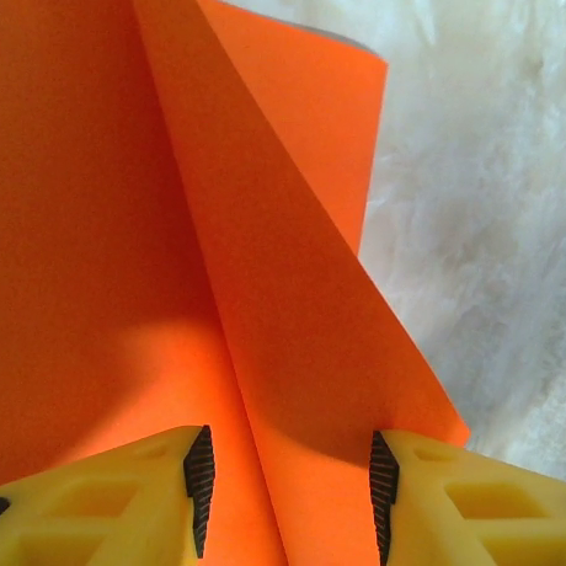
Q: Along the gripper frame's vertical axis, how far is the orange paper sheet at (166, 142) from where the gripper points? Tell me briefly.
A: You'd move 54 mm up.
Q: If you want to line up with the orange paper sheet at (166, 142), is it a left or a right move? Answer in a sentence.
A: For alignment with the orange paper sheet at (166, 142), the direction of travel is left.
